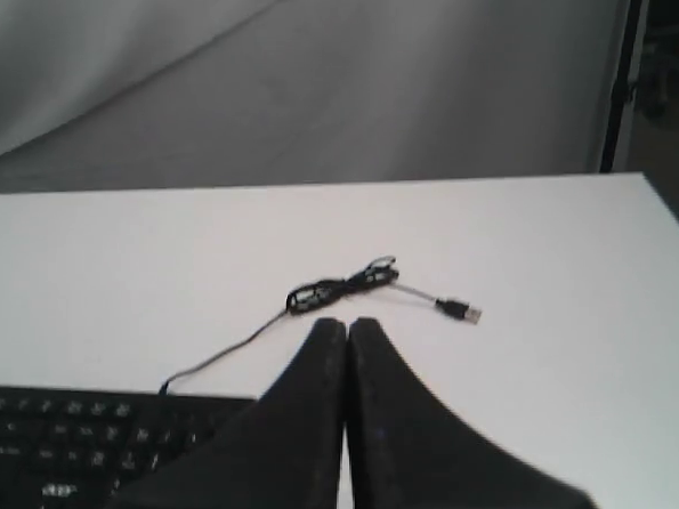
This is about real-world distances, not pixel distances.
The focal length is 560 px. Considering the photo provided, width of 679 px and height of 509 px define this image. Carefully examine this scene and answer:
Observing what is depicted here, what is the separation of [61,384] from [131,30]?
0.752 meters

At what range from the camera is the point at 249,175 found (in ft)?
3.850

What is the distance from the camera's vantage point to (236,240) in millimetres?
640

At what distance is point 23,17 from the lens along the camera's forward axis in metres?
0.993

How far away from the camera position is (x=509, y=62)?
1.026m

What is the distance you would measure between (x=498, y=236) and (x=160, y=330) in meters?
0.356

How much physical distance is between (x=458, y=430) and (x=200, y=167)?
3.784ft

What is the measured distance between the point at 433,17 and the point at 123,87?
594 mm

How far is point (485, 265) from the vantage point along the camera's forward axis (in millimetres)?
565

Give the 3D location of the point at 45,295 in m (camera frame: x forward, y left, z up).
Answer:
(0.581, 0.300, -0.041)

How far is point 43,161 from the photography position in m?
1.168

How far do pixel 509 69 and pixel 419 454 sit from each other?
1.079 meters

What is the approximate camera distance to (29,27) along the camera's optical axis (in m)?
1.005

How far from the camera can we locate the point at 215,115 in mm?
1103

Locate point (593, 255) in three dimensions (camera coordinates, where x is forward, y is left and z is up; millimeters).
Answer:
(568, -255, 0)

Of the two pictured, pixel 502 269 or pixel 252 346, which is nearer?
pixel 252 346

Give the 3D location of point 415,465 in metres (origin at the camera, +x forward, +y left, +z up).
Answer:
(0.063, -0.008, -0.023)

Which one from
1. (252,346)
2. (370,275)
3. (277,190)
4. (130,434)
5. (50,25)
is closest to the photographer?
(130,434)

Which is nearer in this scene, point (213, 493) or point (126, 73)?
point (213, 493)

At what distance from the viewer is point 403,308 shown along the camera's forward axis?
522 mm

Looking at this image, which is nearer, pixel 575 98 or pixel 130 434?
pixel 130 434

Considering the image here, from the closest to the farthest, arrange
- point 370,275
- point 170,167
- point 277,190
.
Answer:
point 370,275 → point 277,190 → point 170,167

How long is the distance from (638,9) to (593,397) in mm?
804
